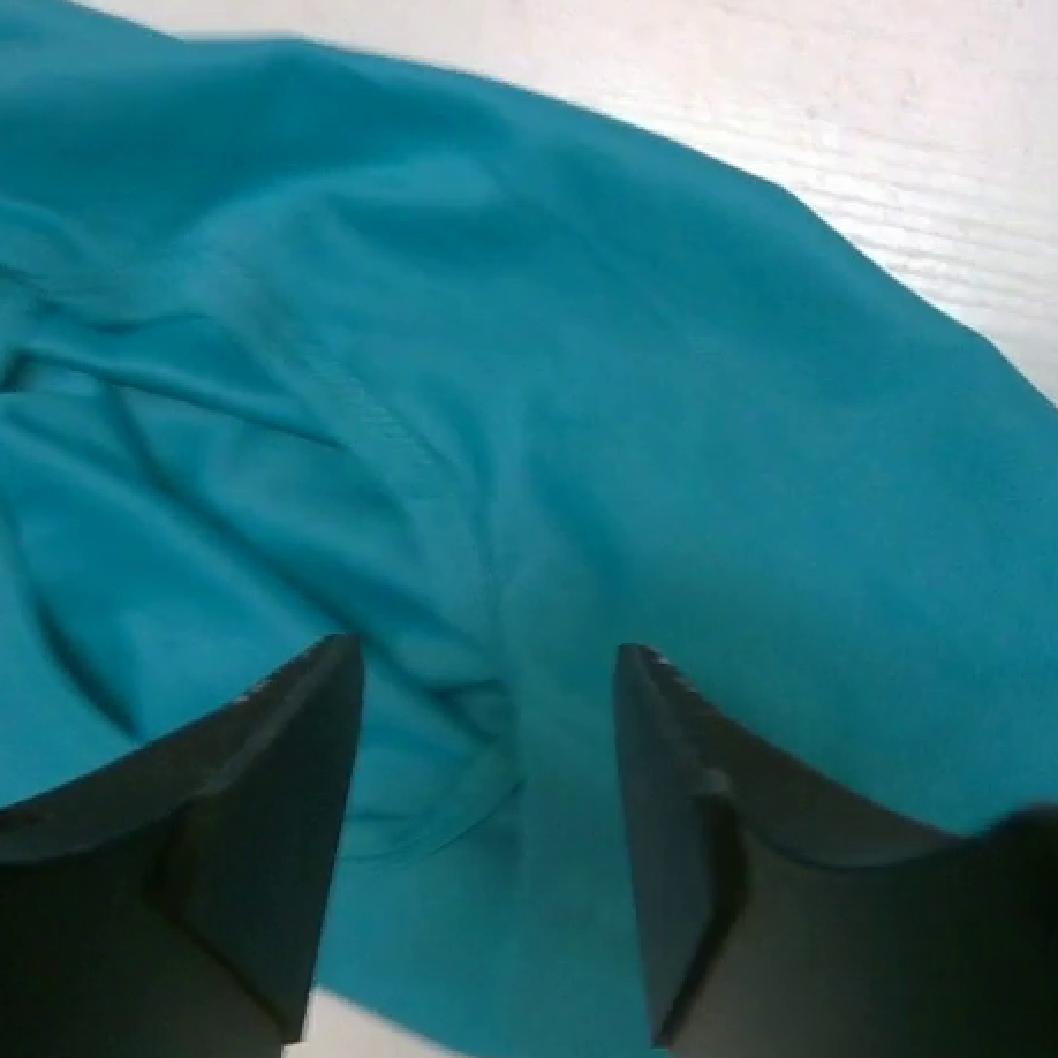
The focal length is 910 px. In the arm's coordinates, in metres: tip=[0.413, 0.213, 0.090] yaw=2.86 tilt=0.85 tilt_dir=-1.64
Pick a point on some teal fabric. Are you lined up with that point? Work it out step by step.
Teal fabric: pixel (752, 462)
Where the gripper would land if lowered straight down: (562, 618)
Gap right in the image: about 0.043 m
Gap up in the image: about 0.038 m
Image right, in the arm's axes = (cos(yaw), sin(yaw)) = (cos(2.86), sin(2.86)) = (-0.961, 0.278)
Image up, in the arm's axes = (-sin(yaw), cos(yaw)) = (-0.278, -0.961)
Move = gap right * image right + gap up * image up = 0.043 * (-0.961, 0.278) + 0.038 * (-0.278, -0.961) = (-0.052, -0.025) m
Target = tip + move = (0.413, 0.213) + (-0.052, -0.025) = (0.361, 0.188) m
Distance to move = sqrt((-0.052)^2 + (-0.025)^2) = 0.058 m
Lined up (within 0.02 m)? 0.058 >= 0.02, so no
